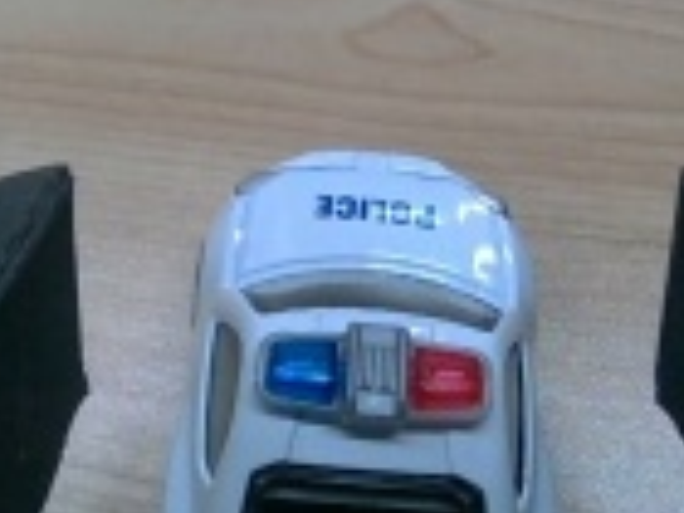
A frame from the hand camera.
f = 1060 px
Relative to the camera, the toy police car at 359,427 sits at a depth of 4 inches.
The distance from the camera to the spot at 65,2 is 6 inches.
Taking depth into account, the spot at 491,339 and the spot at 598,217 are 2 inches apart.
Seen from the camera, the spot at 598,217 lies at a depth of 6 inches.
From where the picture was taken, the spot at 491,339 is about 4 inches away.
